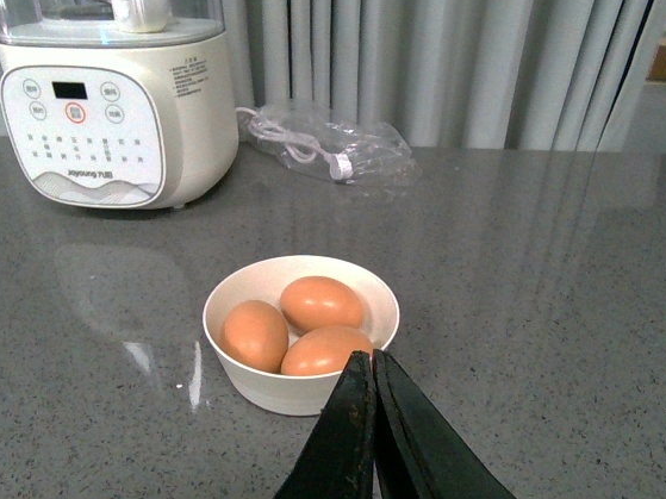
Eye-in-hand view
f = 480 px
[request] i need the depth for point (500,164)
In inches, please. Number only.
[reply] 25.4
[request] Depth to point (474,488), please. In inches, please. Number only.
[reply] 2.5
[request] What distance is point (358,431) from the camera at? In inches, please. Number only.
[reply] 2.9
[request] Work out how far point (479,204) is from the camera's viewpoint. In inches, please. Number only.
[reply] 21.2
